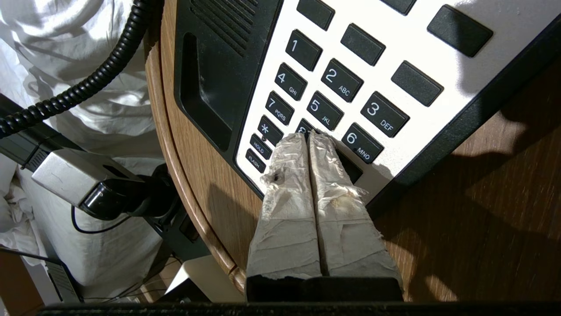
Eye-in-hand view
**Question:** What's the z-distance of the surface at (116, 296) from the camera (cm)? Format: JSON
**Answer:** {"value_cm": 135.9}

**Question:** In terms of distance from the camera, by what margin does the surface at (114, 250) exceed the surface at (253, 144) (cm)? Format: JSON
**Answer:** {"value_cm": 81.4}

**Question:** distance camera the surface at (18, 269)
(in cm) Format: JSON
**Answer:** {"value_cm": 172.1}

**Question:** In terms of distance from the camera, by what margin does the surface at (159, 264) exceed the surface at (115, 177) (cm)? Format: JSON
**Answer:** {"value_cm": 91.1}

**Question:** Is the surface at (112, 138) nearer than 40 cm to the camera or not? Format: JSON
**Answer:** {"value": false}

